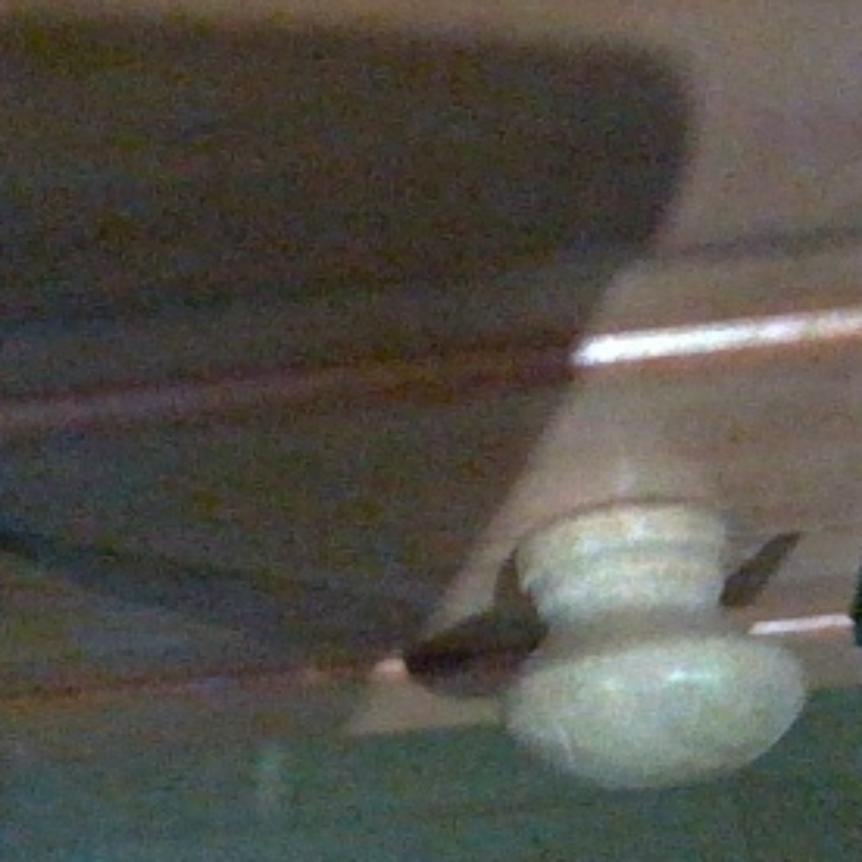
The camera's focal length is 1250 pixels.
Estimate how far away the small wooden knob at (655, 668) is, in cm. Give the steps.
True size ≈ 2.1 cm
Endpoints: (655, 504), (655, 785)
Apparent size = 785 - 504 = 281 px
Distance from the camera = focal length * true size / apparent size = 1250 * 2.1 / 281 = 9.3 cm
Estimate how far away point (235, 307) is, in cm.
7.1
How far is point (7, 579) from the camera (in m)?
0.101
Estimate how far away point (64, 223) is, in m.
0.064
